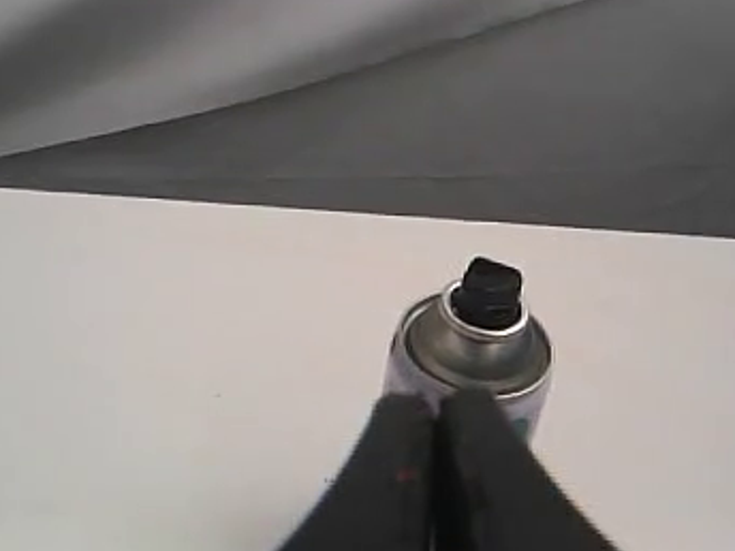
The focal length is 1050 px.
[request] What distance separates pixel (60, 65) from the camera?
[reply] About 81.8 centimeters
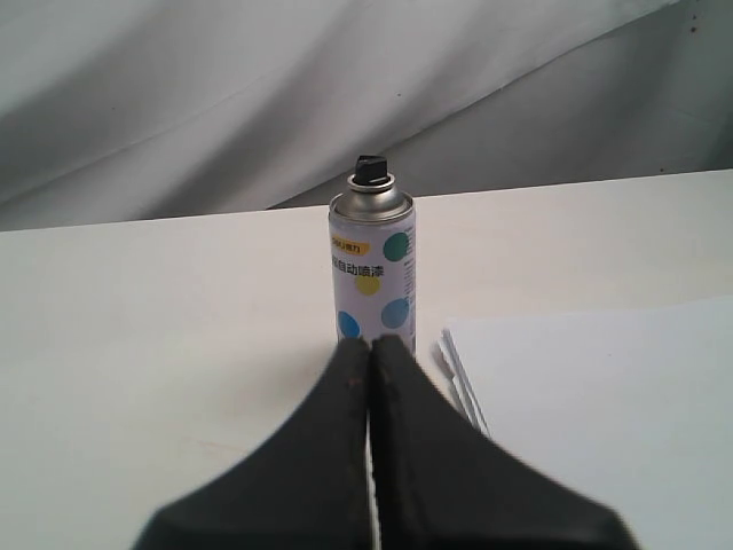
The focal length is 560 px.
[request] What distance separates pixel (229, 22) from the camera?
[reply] About 79.0 centimeters
